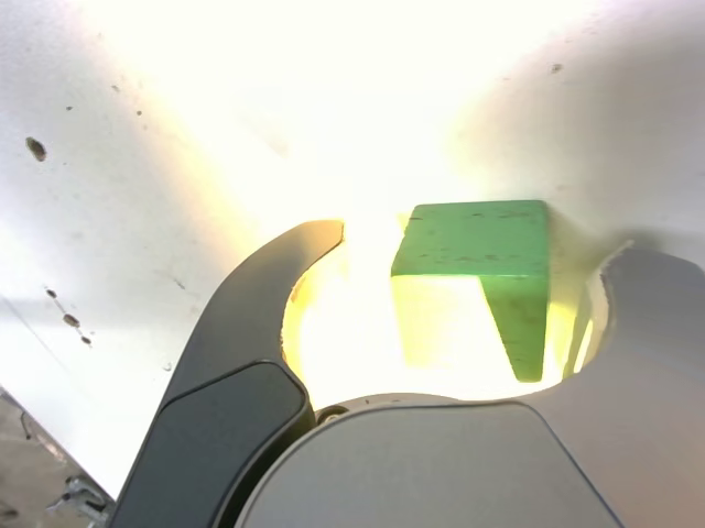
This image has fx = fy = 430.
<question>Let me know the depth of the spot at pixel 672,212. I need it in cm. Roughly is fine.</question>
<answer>12 centimetres</answer>
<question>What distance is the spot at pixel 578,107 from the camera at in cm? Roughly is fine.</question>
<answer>11 centimetres</answer>
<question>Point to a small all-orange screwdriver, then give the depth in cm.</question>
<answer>I can't tell, because I don't see any small all-orange screwdriver.</answer>
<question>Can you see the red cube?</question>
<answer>No</answer>
